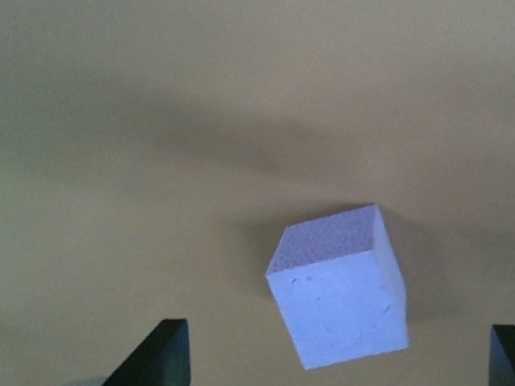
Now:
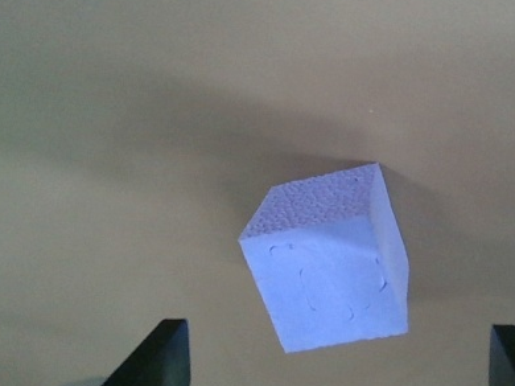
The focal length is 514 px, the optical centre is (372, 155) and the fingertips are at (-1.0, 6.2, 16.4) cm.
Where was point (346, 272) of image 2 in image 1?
[356, 298]
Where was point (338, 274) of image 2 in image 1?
[349, 300]
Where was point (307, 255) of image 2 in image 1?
[323, 286]
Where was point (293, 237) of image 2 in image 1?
[311, 271]
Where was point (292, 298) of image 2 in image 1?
[311, 322]
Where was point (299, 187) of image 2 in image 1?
[310, 227]
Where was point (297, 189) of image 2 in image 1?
[309, 229]
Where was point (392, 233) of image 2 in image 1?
[392, 264]
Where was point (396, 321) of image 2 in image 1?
[398, 338]
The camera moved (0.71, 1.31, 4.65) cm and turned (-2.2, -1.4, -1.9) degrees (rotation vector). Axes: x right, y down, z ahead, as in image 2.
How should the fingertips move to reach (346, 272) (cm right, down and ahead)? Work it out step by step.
Same point in image 1: (356, 298)
Lens distortion: small
With the camera's turn undone = (356, 298) rotated by (2.2, 1.4, 1.9) degrees = (364, 276)
Disparity in x = 364 - 346 = 18 px
Pixels from centre = 364 - 372 = -8 px
Depth = (focal length * move right - pixels from centre * move ahead) / disparity = (514 * 0.71 - (-8) * 4.65) / 18 = (364.94 - (-37.2)) / 18 = 402.14 / 18 = 22.3 cm
Right of the camera = (x - centre x) * depth / focal length = (346 - 372) * 22.3 / 514 = -1.1 cm
Down from the camera = (y - centre y) * depth / focal length = (272 - 155) * 22.3 / 514 = 5.1 cm
Offset = (right, down, depth) - fingertips = (-1.1, 5.1, 22.3) - (-1.0, 6.2, 16.4) = (-0.1, -1.1, 5.9) cm
Between the fingers? no
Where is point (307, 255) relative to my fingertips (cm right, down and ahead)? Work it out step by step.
Same point in image 1: (323, 286)
Lens distortion: small
With the camera's turn undone = (323, 286) rotated by (2.2, 1.4, 1.9) degrees = (332, 263)
Disparity in x = 332 - 307 = 25 px
Pixels from centre = 332 - 372 = -40 px
Depth = (focal length * move right - pixels from centre * move ahead) / disparity = (514 * 0.71 - (-40) * 4.65) / 25 = (364.94 - (-186)) / 25 = 550.94 / 25 = 22.0 cm
Right of the camera = (x - centre x) * depth / focal length = (307 - 372) * 22.0 / 514 = -2.8 cm
Down from the camera = (y - centre y) * depth / focal length = (255 - 155) * 22.0 / 514 = 4.3 cm
Offset = (right, down, depth) - fingertips = (-2.8, 4.3, 22.0) - (-1.0, 6.2, 16.4) = (-1.8, -1.9, 5.6) cm
Between the fingers? no
